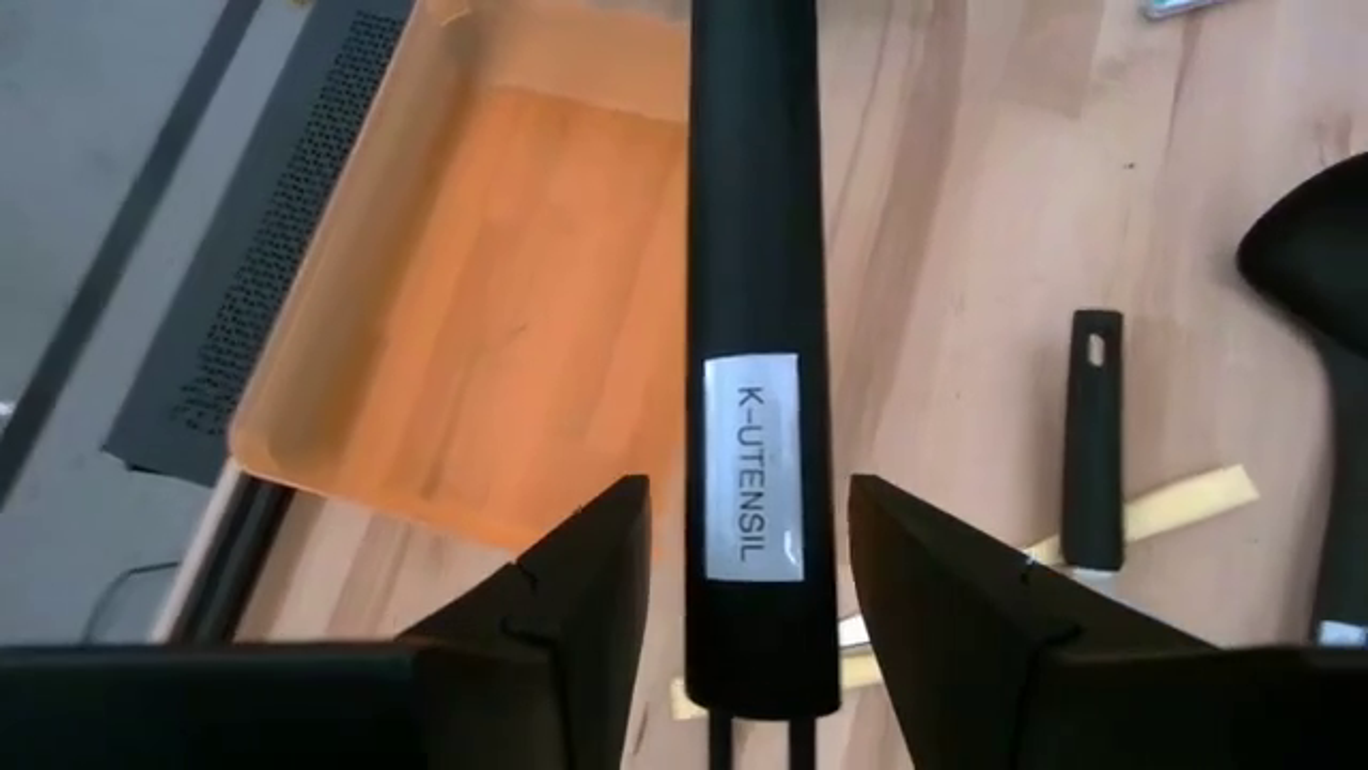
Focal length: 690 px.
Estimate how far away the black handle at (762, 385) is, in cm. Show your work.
Actual span ≈ 1.9 cm
Endpoints: (687, 385), (828, 385)
Apparent span = 828 - 687 = 141 px
Depth = focal length * actual span / apparent span = 690 * 1.9 / 141 = 9.3 cm
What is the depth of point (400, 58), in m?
0.333
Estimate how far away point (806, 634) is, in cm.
8.6
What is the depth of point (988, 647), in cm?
6.5
